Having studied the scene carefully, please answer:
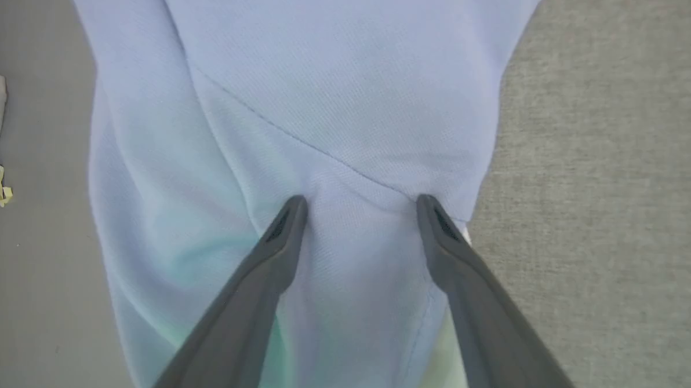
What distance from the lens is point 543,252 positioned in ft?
0.329

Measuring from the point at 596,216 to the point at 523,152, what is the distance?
0.033m

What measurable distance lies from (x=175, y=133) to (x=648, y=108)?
166mm

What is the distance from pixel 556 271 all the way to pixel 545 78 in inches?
2.76

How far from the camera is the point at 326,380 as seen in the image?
109mm

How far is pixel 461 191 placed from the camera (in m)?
0.104

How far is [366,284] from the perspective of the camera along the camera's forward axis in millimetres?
107

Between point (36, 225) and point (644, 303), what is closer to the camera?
point (644, 303)

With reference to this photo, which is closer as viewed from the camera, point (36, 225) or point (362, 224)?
point (362, 224)

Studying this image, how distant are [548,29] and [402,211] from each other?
0.086 m

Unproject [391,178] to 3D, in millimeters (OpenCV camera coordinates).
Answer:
(17, -6, 103)

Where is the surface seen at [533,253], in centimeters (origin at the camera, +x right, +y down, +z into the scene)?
(6.9, 2.2, 10.1)

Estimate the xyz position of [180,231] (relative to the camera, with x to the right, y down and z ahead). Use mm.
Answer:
(-61, 14, 105)

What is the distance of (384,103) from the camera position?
0.100 m

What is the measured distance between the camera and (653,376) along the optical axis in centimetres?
9.1

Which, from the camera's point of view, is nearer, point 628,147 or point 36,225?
point 628,147

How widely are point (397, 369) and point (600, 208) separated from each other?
3.64 inches

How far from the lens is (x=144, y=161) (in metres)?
0.103

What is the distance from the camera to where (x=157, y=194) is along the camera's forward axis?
0.104 m

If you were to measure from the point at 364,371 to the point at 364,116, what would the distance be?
95 mm

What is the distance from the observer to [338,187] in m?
0.104
